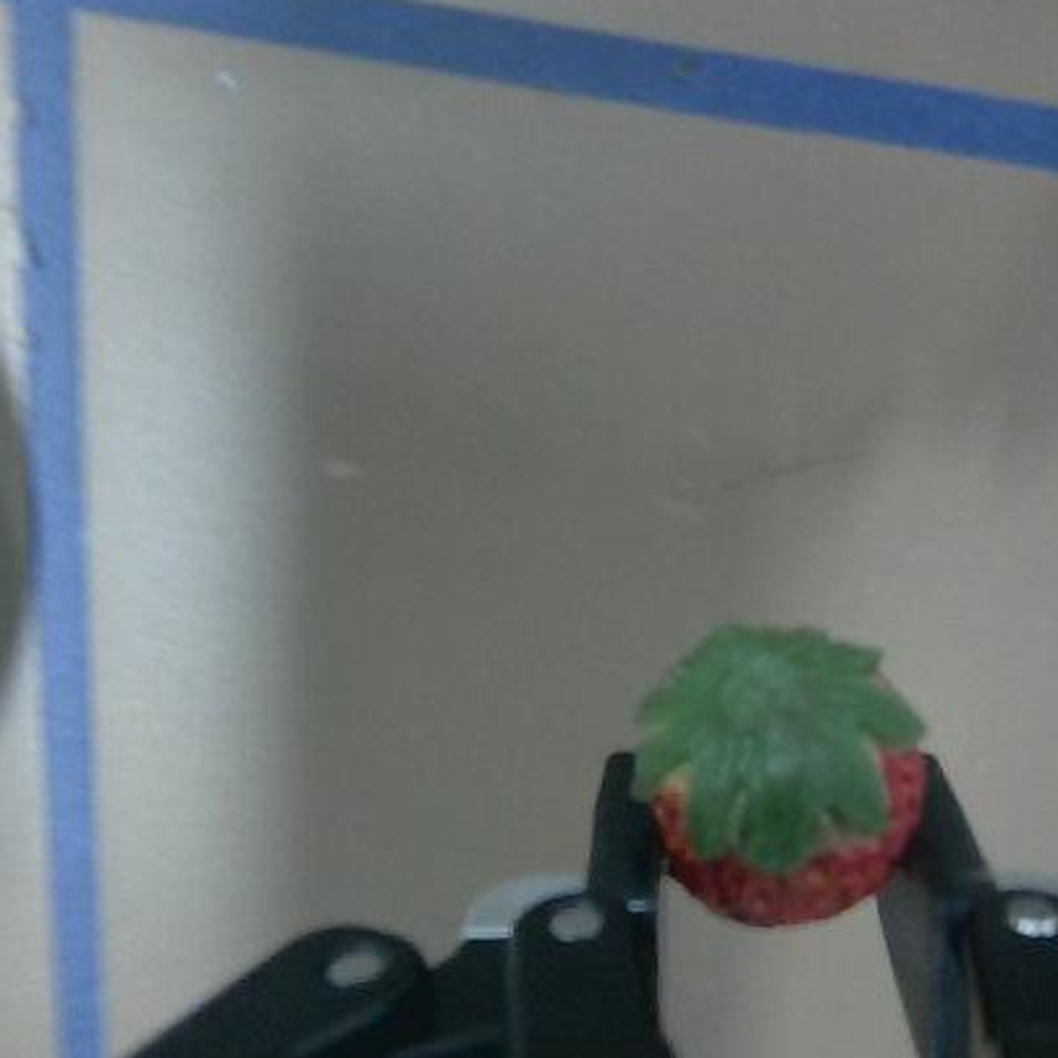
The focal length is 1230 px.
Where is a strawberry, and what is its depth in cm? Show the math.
Location: (779, 760)
Opposite edges: (638, 771), (923, 781)
Size in the image = sqrt((923 - 638)^2 + (781 - 771)^2) = 285 px
Physical size: about 3.2 cm
Distance = focal length * physical size / size in the image = 1230 * 3.2 / 285 = 13.8 cm
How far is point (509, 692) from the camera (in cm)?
23.7
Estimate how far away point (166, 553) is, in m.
0.22
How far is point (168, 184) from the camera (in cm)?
20.0
